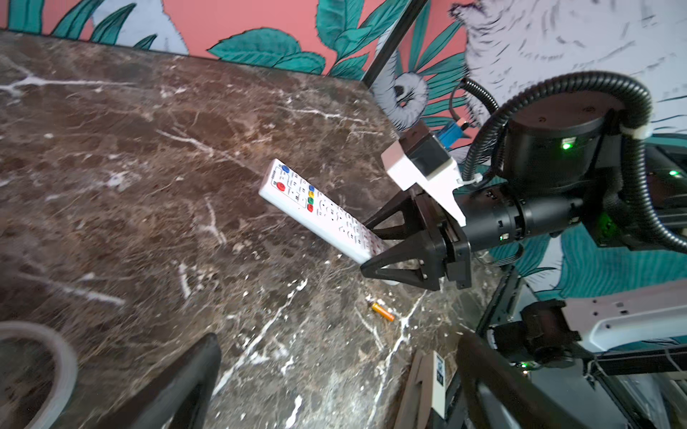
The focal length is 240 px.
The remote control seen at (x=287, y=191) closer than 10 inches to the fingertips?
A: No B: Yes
B
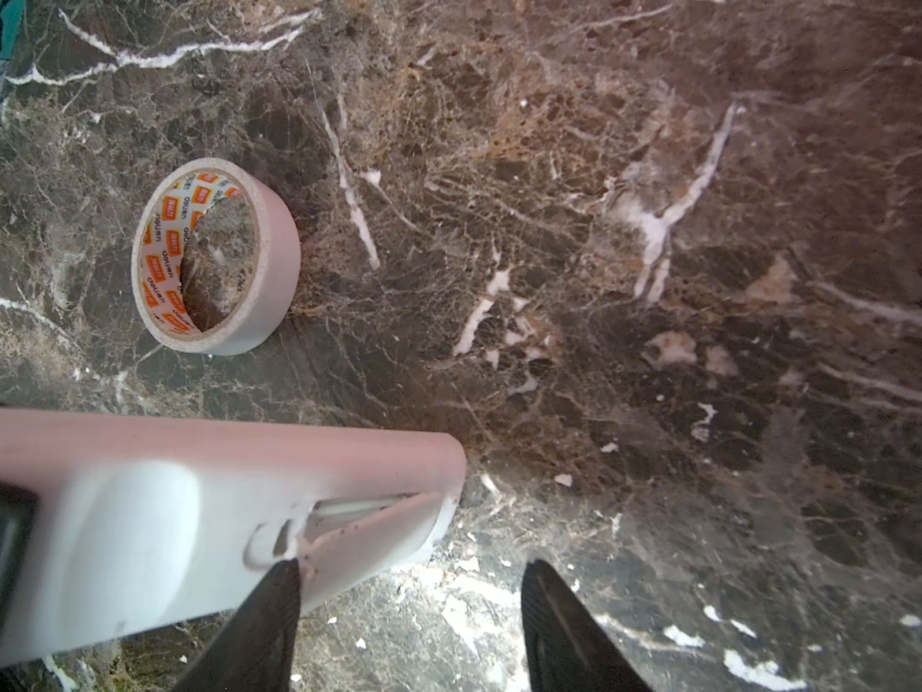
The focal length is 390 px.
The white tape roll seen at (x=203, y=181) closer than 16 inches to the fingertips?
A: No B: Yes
B
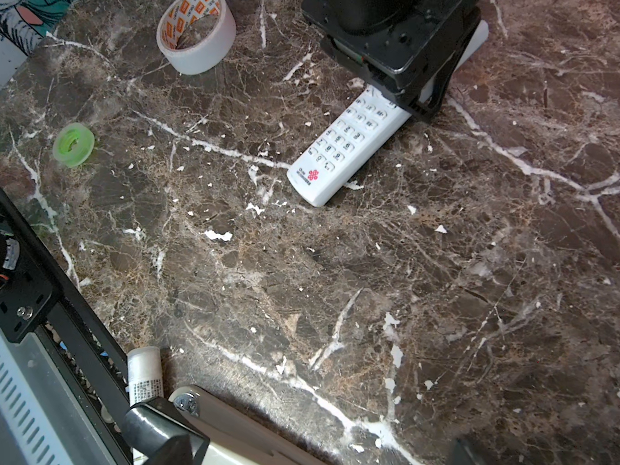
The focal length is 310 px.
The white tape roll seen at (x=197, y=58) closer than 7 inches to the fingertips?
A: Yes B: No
B
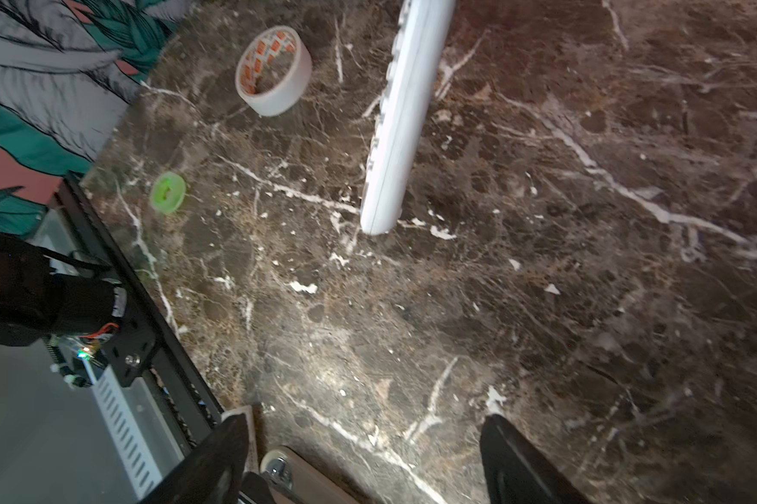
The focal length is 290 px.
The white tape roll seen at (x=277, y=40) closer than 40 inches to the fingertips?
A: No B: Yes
B
